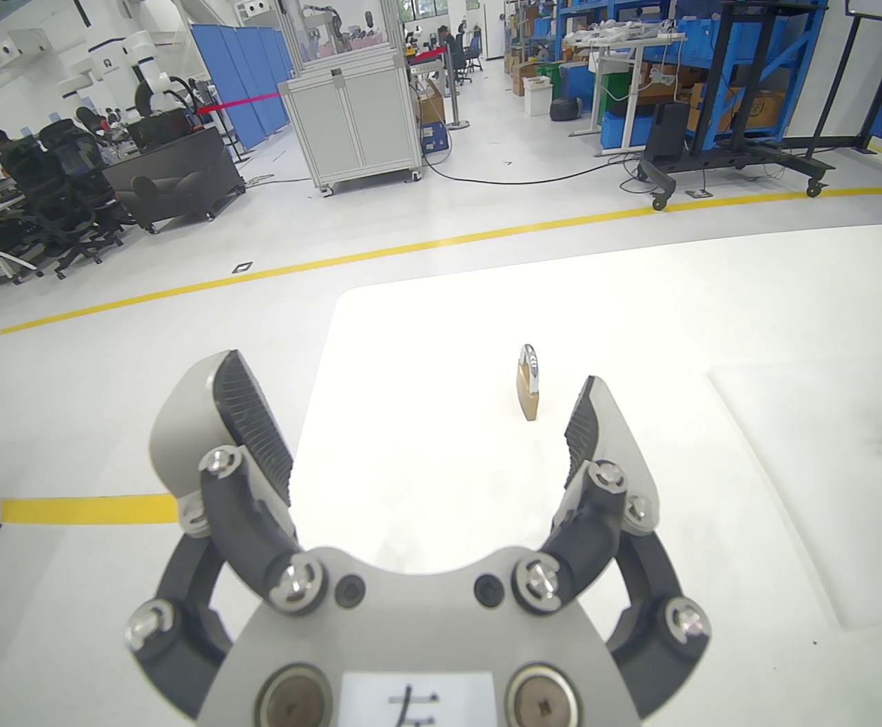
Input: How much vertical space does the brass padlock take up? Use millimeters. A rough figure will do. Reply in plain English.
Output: I'd say 60 millimetres.
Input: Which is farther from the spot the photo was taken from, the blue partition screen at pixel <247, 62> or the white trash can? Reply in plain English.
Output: The blue partition screen is farther.
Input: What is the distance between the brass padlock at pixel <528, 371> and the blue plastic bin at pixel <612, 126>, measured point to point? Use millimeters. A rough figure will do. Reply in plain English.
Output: About 3216 millimetres apart.
